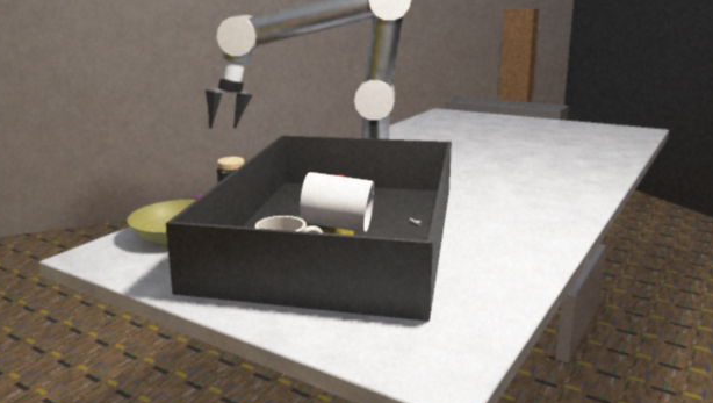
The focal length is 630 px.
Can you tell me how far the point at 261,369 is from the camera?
231.8cm

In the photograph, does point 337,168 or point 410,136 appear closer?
point 337,168

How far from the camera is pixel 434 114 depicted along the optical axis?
92.04 inches

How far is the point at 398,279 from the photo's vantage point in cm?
89.4

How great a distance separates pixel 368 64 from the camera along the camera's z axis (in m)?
1.61

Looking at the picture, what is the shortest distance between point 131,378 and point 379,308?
1.66 metres

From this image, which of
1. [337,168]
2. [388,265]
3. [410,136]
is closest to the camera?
[388,265]

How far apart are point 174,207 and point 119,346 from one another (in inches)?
56.22

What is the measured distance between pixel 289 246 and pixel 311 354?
16.4cm

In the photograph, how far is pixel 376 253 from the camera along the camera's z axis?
88.8 cm

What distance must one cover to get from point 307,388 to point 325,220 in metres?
1.31

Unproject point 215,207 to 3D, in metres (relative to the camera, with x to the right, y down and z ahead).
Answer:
(-0.251, 0.011, 1.105)

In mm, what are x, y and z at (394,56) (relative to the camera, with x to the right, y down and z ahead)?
(96, -372, 1607)

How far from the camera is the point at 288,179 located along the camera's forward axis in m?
1.52

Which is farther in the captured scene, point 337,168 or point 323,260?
point 337,168

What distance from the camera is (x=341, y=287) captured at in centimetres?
91.5

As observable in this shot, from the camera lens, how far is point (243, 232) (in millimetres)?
917
